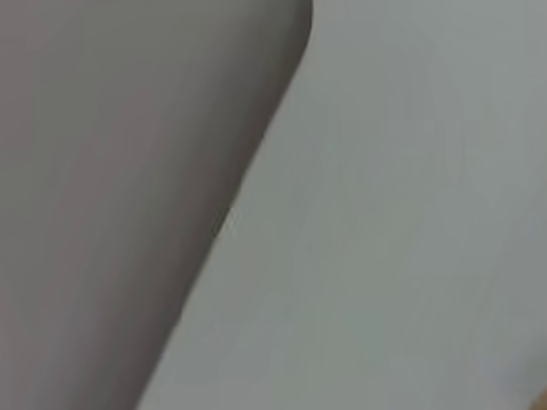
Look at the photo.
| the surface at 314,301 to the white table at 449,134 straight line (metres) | 0.08 |
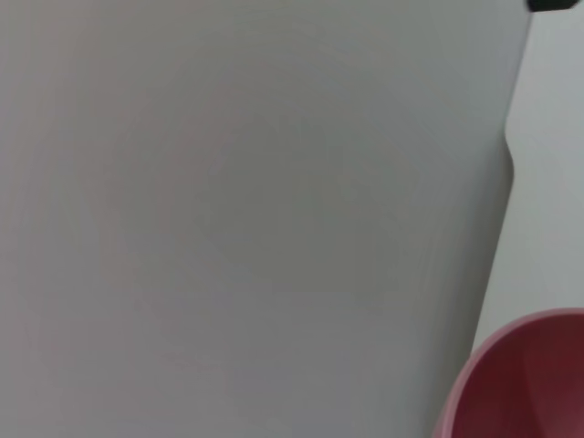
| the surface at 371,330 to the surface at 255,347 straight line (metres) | 0.10 |
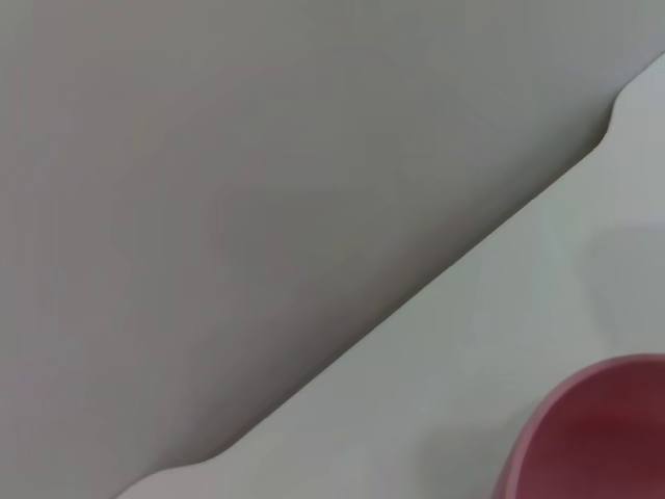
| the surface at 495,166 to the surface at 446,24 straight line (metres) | 0.12 |
